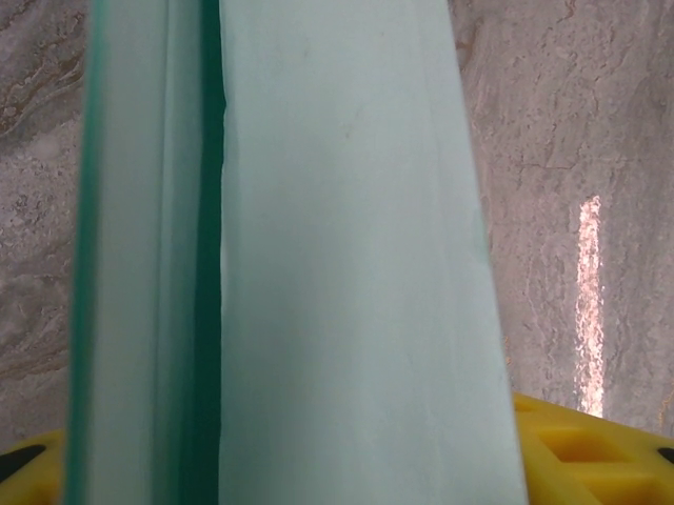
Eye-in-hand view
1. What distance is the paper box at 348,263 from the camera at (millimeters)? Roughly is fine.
It's roughly 60 mm from the lens.
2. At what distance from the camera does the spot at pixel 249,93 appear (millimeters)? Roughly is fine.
About 64 mm from the camera.
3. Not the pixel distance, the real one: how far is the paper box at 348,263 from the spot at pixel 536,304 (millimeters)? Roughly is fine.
I get 121 mm.
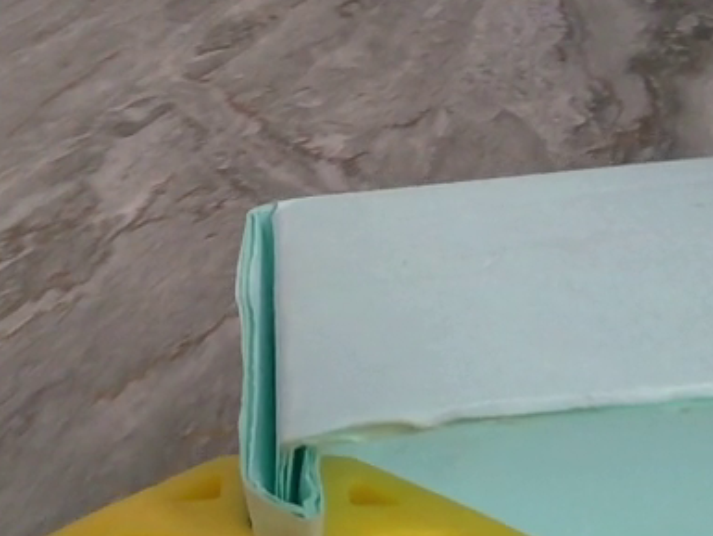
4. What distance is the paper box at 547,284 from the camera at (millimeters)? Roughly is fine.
It's roughly 80 mm from the lens.
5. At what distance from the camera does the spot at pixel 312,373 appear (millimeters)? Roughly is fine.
About 73 mm from the camera.
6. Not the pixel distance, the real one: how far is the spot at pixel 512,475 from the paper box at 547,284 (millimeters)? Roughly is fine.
I get 30 mm.
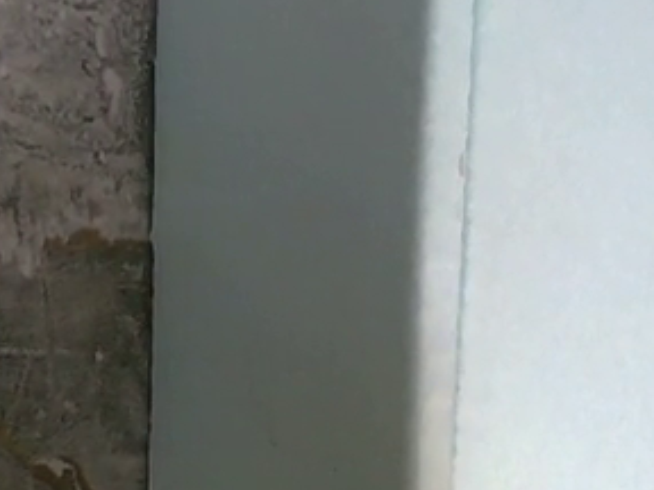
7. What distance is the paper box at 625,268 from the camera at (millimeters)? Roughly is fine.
It's roughly 114 mm from the lens.
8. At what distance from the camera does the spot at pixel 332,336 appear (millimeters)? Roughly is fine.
About 86 mm from the camera.
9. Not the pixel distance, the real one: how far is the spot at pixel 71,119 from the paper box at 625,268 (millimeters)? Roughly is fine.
I get 70 mm.
